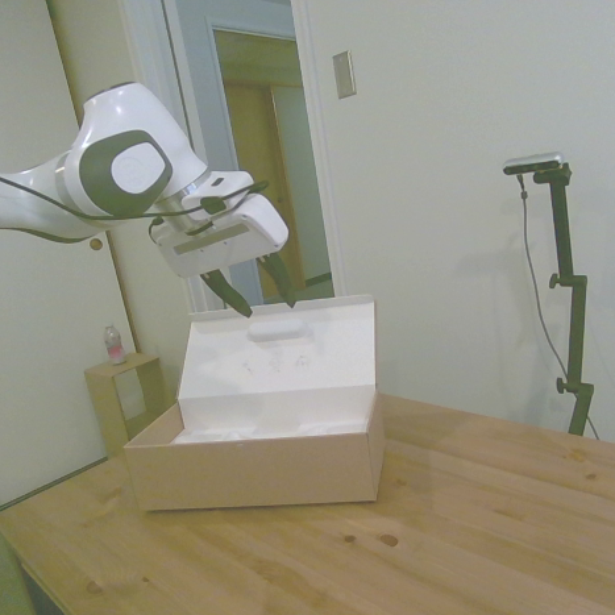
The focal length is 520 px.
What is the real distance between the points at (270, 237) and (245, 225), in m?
0.037
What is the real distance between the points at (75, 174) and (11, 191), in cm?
10.1
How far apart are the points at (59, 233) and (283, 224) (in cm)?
26.6
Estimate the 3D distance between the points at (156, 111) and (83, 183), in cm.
13.4
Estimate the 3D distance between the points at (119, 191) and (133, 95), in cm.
12.7
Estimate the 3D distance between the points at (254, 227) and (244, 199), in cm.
3.7
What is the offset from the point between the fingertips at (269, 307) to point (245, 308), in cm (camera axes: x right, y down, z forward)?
-3.9, 0.2, 1.2
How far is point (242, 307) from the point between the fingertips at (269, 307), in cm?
4.3
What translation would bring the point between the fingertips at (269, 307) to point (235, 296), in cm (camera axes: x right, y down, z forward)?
-5.1, -1.6, -0.3
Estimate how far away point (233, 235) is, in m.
0.690
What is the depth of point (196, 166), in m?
0.655
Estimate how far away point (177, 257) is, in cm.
74.7
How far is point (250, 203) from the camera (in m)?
0.657
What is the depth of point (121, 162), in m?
0.558
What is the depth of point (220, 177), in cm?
67.4
